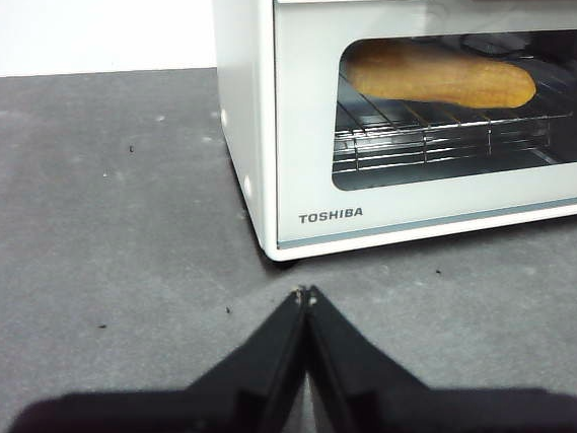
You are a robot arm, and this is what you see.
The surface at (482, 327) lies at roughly 0.275 meters from the camera.
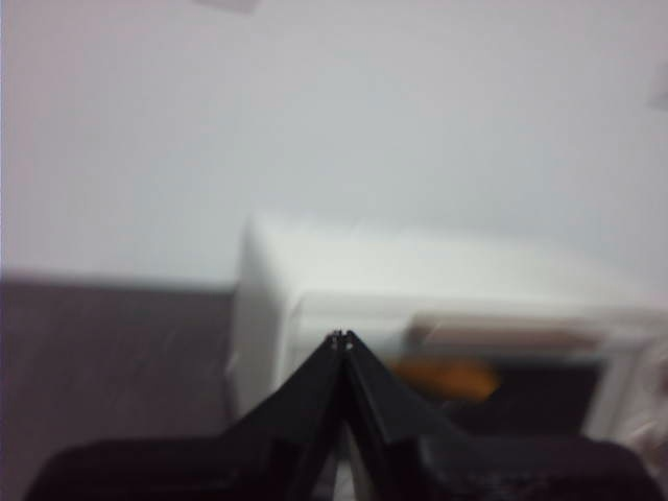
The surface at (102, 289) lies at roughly 0.706 meters from the camera.
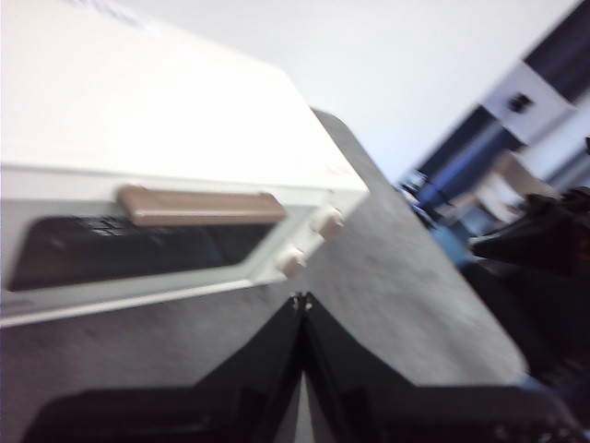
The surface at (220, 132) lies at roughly 0.344 meters from the camera.
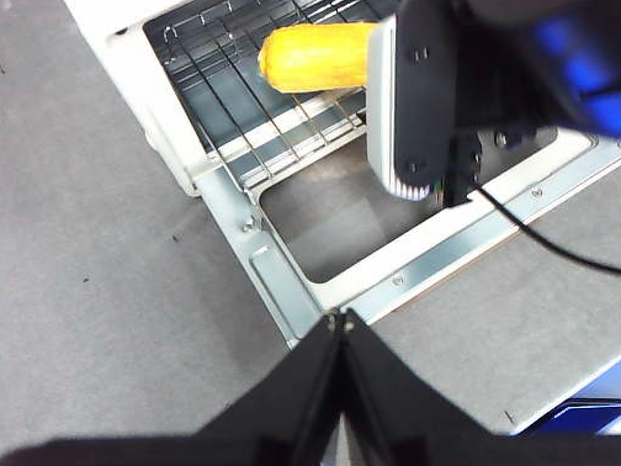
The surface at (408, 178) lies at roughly 0.220 meters from the camera.
